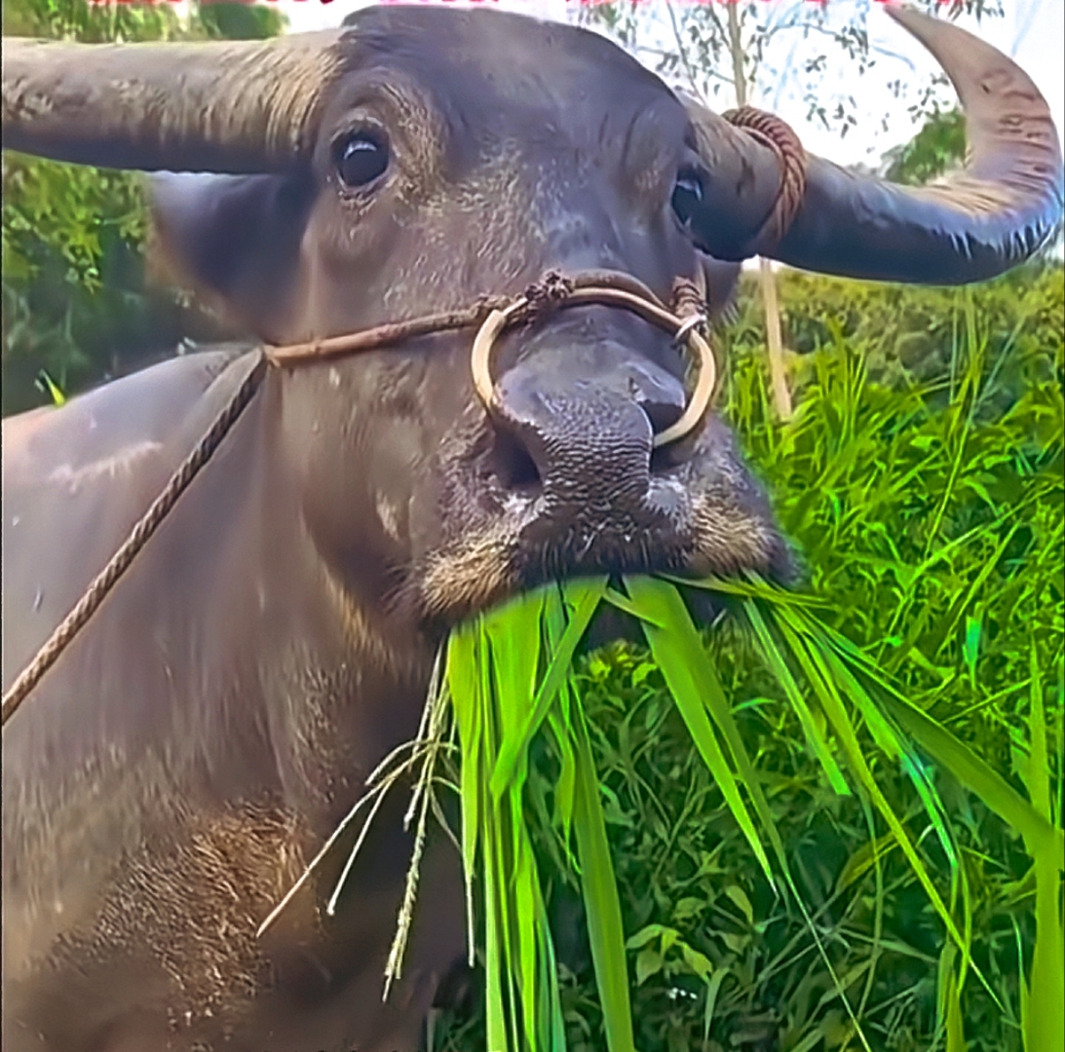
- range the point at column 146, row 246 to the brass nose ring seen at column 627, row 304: 0.34 meters
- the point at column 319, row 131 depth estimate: 1.49 meters
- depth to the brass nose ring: 1.48 meters
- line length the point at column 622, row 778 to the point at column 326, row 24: 0.56 meters
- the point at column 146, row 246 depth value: 1.52 meters
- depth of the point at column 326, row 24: 1.52 meters
